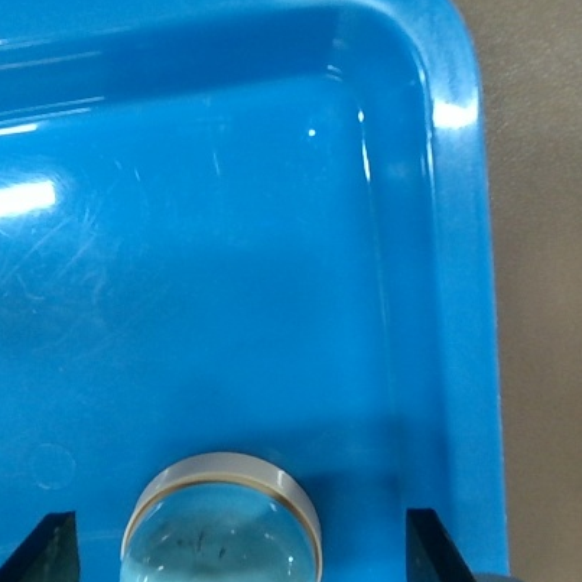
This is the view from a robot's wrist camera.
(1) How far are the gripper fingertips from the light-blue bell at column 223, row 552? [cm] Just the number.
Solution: 1.4
